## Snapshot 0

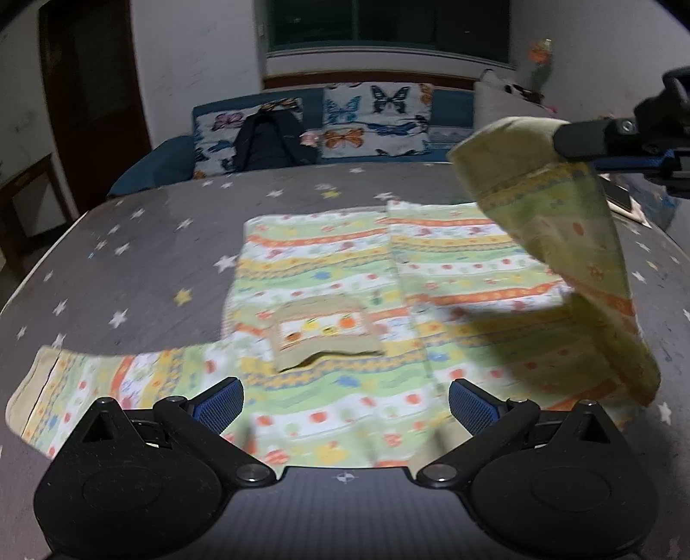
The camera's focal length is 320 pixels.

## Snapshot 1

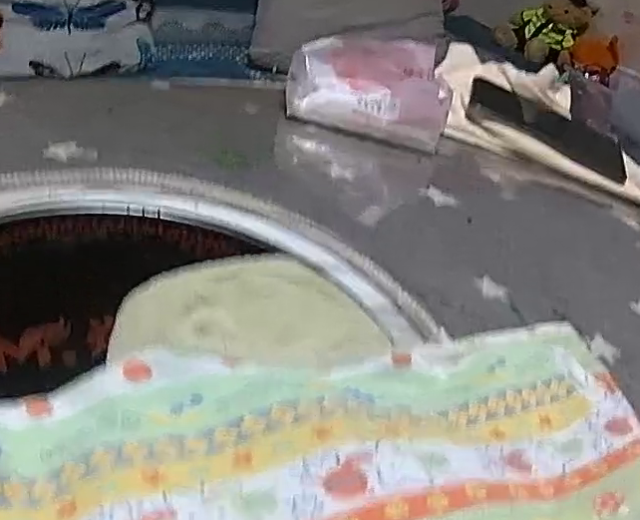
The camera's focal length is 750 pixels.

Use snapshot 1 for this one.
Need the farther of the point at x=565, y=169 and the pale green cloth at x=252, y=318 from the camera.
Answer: the point at x=565, y=169
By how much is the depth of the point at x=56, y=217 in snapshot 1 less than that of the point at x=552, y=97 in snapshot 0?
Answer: 1.275 m
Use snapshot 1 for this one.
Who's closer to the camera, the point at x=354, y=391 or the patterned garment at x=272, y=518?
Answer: the patterned garment at x=272, y=518
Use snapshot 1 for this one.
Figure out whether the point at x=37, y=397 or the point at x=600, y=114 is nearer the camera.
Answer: the point at x=37, y=397
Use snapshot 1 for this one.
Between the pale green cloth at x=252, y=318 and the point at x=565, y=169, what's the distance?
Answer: 0.458 m
